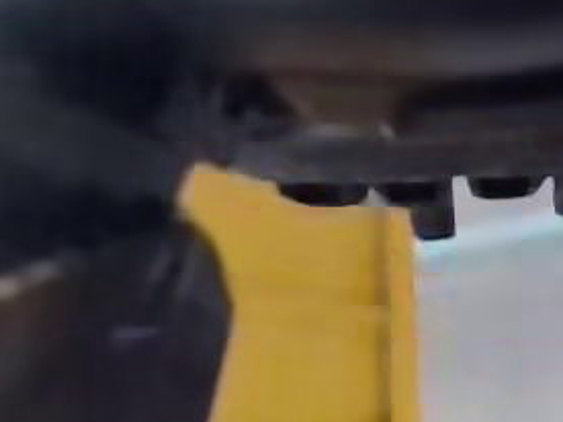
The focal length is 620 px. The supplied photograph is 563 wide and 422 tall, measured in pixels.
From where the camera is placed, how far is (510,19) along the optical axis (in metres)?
0.06

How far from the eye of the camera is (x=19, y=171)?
7.4 centimetres

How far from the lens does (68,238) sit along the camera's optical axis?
0.07m

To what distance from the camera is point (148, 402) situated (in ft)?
0.25

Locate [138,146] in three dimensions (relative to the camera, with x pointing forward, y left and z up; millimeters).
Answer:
(73, 15, 6)

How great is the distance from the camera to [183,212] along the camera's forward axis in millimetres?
83

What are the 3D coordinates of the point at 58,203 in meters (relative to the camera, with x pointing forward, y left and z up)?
(0.073, 0.023, 0.000)

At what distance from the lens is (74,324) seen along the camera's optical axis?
7.0cm

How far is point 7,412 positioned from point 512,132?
6.0 centimetres

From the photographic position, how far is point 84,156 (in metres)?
0.07

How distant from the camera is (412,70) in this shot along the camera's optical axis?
6.1 centimetres

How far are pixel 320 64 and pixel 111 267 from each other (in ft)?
0.10

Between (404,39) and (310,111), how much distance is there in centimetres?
1.3

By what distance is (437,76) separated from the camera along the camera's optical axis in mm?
61

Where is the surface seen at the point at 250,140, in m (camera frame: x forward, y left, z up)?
(0.071, 0.003, 0.007)

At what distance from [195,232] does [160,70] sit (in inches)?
0.86
